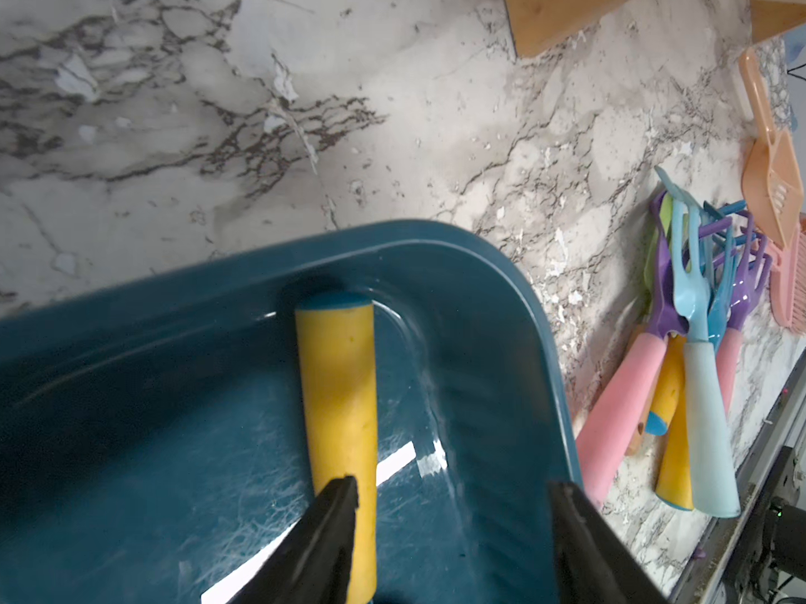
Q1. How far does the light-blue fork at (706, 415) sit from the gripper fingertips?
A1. About 23.2 centimeters.

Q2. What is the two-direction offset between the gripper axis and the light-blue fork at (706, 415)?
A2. Right: 17.1 centimeters; down: 9.6 centimeters.

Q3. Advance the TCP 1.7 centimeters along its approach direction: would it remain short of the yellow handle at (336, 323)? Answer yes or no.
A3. Yes.

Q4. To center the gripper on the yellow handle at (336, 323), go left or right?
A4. Left.

